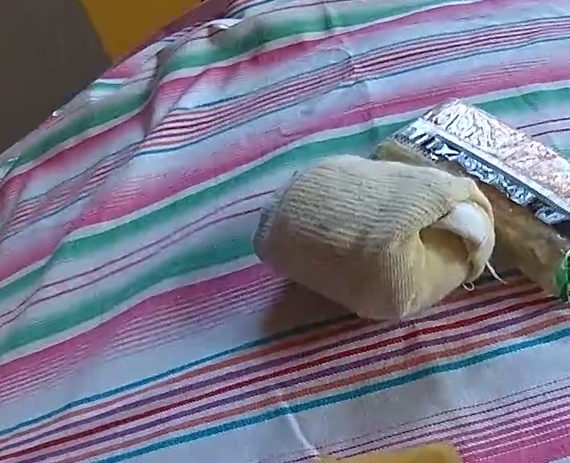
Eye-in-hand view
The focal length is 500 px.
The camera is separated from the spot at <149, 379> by 20cm.
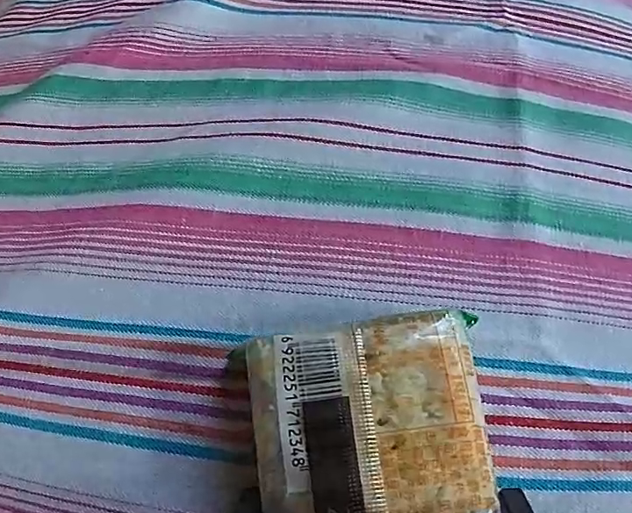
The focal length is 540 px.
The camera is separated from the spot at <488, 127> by 17cm.
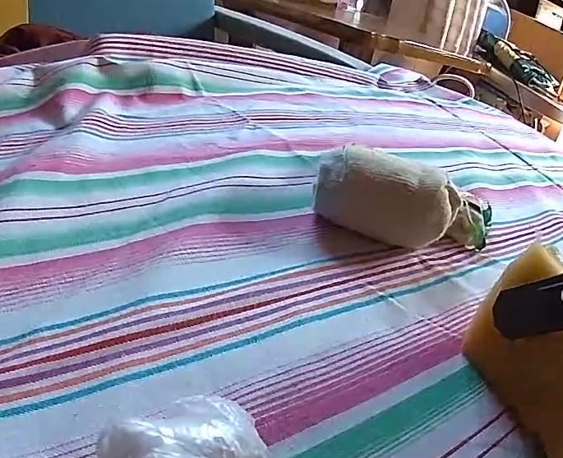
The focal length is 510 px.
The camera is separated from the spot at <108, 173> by 26cm.
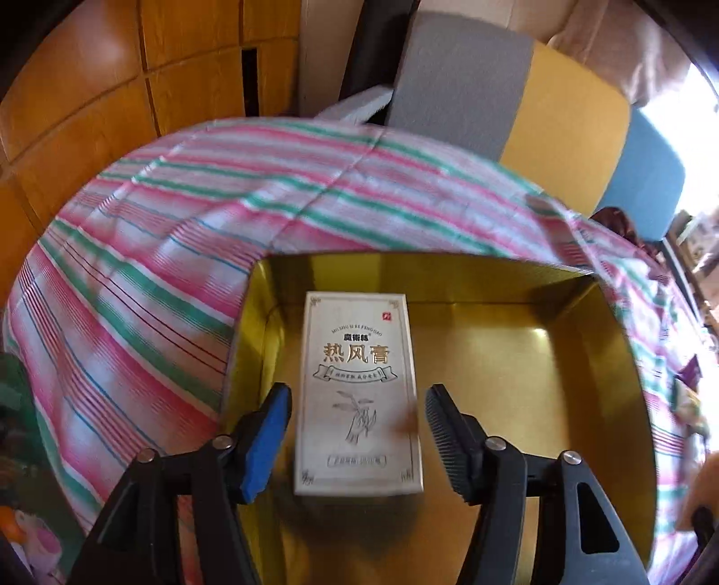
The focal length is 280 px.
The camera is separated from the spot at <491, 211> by 28cm.
